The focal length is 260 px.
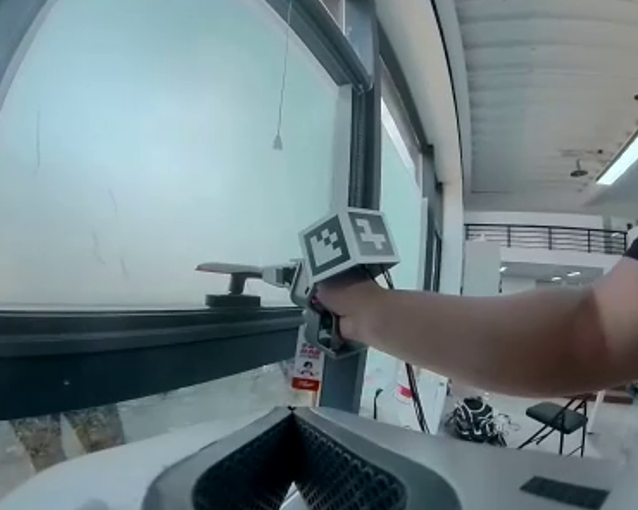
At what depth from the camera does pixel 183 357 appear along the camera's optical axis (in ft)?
0.99

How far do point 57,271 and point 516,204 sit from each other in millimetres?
5208

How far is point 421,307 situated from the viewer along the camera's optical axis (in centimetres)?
22.9

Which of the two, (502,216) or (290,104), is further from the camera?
(502,216)

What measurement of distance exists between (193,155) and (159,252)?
0.559 feet

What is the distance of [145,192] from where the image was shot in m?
0.32

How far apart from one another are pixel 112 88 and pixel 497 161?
3.96 meters

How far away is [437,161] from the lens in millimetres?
2831

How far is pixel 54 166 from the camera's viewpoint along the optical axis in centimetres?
21.4

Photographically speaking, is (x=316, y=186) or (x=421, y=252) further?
(x=421, y=252)

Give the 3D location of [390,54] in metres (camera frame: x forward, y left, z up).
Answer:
(1.431, -0.470, 1.255)

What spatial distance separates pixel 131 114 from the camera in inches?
11.64

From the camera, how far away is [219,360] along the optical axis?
1.178ft

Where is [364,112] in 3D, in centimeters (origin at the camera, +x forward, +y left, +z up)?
(84.4, -16.1, 48.4)

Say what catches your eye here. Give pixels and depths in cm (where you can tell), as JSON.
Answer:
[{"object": "outstretched forearm", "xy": [488, 333]}, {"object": "squeegee", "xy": [237, 273], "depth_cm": 44.6}]

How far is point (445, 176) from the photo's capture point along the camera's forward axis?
3.17 metres

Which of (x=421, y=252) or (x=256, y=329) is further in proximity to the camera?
(x=421, y=252)

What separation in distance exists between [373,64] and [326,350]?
40.37 inches
